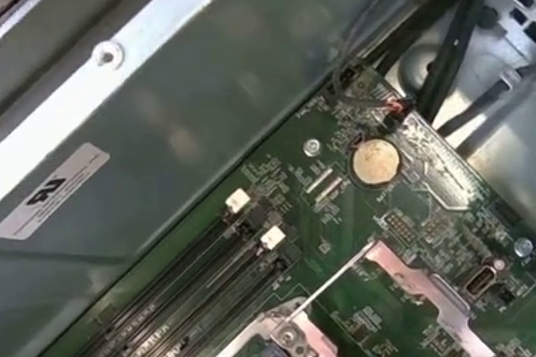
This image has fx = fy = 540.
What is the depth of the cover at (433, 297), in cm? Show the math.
Physical size ≈ 6.9 cm
Opposite edges: (378, 242), (492, 356)
Size in the image = √((492 − 378)² + (356 − 242)²) = 161 px
Depth = focal length × physical size ÷ size in the image = 540 × 6.9 ÷ 161 = 23.1 cm
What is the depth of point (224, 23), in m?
0.119
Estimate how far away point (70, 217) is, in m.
0.143
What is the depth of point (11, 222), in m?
0.120
